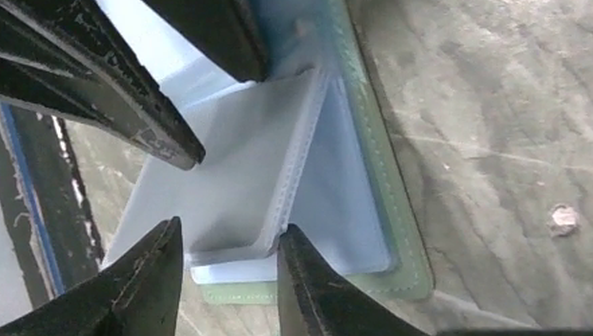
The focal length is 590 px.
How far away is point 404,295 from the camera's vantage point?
16.3cm

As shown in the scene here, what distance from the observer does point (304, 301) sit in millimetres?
92

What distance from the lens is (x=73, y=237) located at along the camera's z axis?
0.31 metres

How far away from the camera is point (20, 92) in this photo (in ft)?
0.50

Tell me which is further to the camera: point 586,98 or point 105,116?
point 105,116

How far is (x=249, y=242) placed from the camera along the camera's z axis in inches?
5.48

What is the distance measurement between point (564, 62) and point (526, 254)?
0.144ft

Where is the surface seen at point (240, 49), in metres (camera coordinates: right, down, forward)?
(-0.016, -0.034, 0.164)

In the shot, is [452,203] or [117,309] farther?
[452,203]

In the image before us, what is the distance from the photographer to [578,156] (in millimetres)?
125

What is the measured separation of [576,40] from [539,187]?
3.2 cm

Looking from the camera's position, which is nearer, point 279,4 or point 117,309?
point 117,309

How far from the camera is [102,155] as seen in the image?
0.881ft

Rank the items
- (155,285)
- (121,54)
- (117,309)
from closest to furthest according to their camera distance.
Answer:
1. (117,309)
2. (155,285)
3. (121,54)

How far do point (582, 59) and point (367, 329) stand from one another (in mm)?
75

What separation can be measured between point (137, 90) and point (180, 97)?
73 mm

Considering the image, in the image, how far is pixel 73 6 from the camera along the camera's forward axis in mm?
120

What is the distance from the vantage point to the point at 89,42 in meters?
0.13

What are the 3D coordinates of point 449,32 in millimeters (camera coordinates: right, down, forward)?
(35, -31, 137)

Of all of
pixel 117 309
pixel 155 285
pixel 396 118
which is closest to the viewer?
pixel 117 309

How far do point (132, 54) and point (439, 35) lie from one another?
72 mm

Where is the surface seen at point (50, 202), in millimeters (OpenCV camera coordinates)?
(-141, 20, 322)
